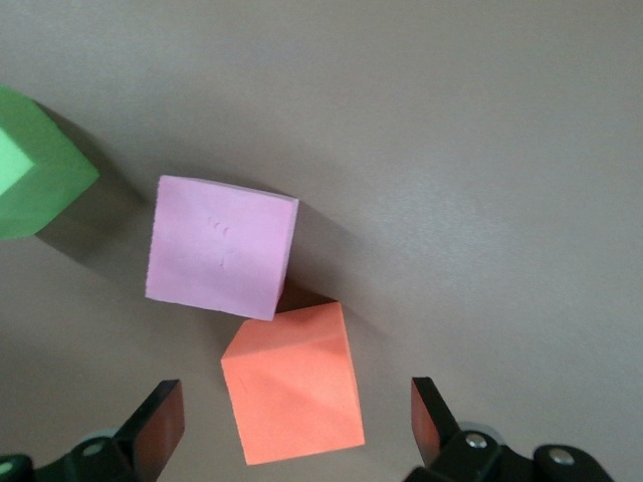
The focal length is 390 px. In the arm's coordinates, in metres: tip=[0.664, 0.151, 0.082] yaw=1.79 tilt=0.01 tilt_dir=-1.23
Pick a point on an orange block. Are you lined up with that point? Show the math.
Orange block: at (288, 374)
Spot straight below the gripper: (301, 357)
Error right in the image ≈ -0.007 m
Error up in the image ≈ -0.009 m
Image right, in the arm's axes = (cos(yaw), sin(yaw)) = (cos(1.79), sin(1.79)) = (-0.217, 0.976)
Image up, in the arm's axes = (-sin(yaw), cos(yaw)) = (-0.976, -0.217)
Move = error right × image right + error up × image up = -0.007 × (-0.217, 0.976) + (-0.009) × (-0.976, -0.217) = (0.010, -0.005) m
New position = tip + move = (0.664, 0.151) + (0.010, -0.005) = (0.674, 0.146) m
Distance to move = √(0.010² + (-0.005)²) = 0.011 m
Lined up (within 0.02 m)? 0.011 < 0.02, so yes
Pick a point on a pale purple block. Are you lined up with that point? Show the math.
Pale purple block: at (222, 236)
Spot straight below the gripper: (301, 357)
Error right in the image ≈ -0.036 m
Error up in the image ≈ 0.060 m
Image right, in the arm's axes = (cos(yaw), sin(yaw)) = (cos(1.79), sin(1.79)) = (-0.217, 0.976)
Image up, in the arm's axes = (-sin(yaw), cos(yaw)) = (-0.976, -0.217)
Move = error right × image right + error up × image up = -0.036 × (-0.217, 0.976) + 0.060 × (-0.976, -0.217) = (-0.051, -0.048) m
New position = tip + move = (0.664, 0.151) + (-0.051, -0.048) = (0.613, 0.103) m
Distance to move = √((-0.051)² + (-0.048)²) = 0.070 m
Lined up (within 0.02 m)? 0.070 ≥ 0.02, so no
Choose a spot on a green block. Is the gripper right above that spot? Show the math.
Green block: at (45, 173)
Spot straight below the gripper: (301, 357)
Error right in the image ≈ -0.125 m
Error up in the image ≈ 0.092 m
Image right, in the arm's axes = (cos(yaw), sin(yaw)) = (cos(1.79), sin(1.79)) = (-0.217, 0.976)
Image up, in the arm's axes = (-sin(yaw), cos(yaw)) = (-0.976, -0.217)
Move = error right × image right + error up × image up = -0.125 × (-0.217, 0.976) + 0.092 × (-0.976, -0.217) = (-0.063, -0.142) m
New position = tip + move = (0.664, 0.151) + (-0.063, -0.142) = (0.601, 0.009) m
Distance to move = √((-0.063)² + (-0.142)²) = 0.155 m
Lined up (within 0.02 m)? 0.155 ≥ 0.02, so no
